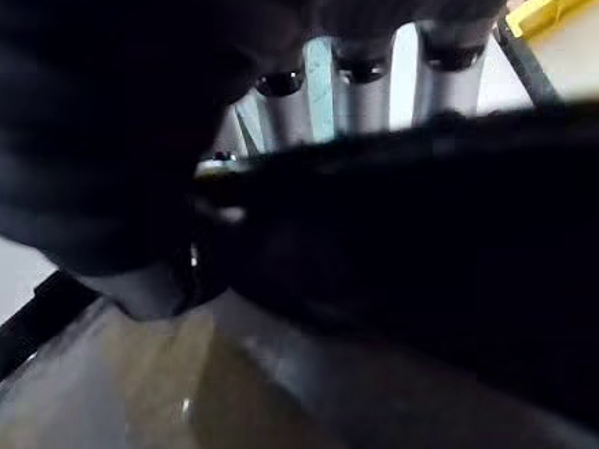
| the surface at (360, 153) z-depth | 128 mm. |
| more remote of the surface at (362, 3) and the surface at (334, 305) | The surface at (334, 305). |
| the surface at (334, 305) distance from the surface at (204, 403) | 54 mm. |
